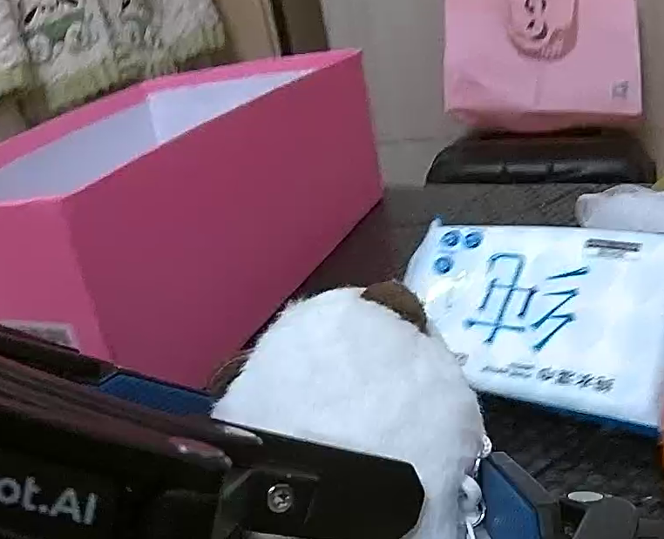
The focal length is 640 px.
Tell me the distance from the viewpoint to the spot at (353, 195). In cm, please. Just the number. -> 44.3
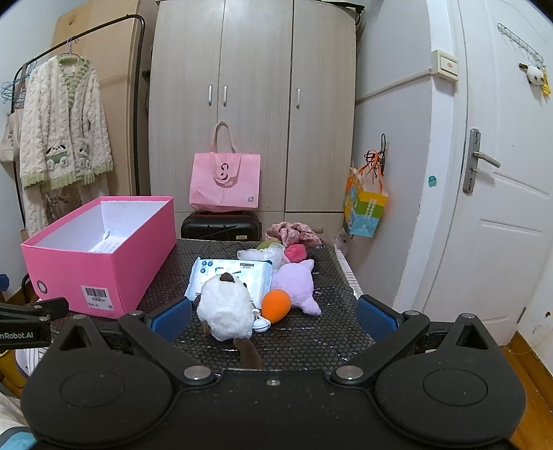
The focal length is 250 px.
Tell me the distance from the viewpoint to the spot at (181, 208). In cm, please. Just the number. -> 127.7
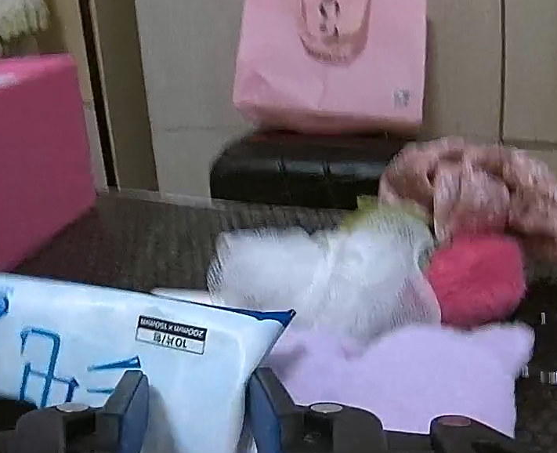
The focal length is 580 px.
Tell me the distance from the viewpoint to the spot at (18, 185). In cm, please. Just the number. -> 33.3
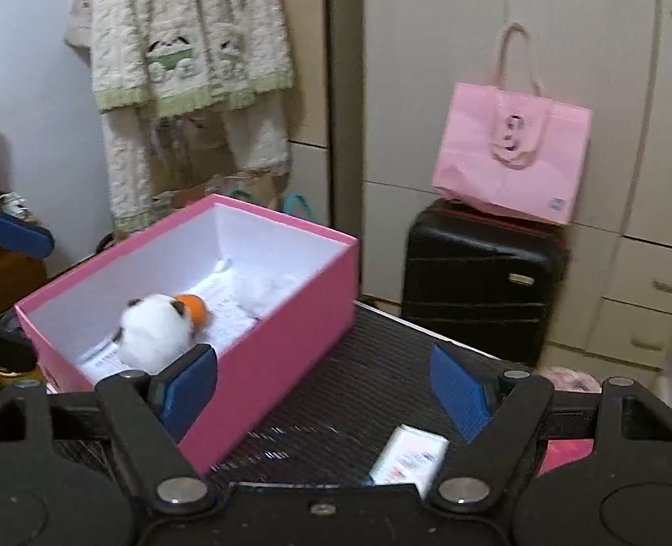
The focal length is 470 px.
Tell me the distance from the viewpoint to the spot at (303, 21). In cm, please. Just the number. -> 124.3
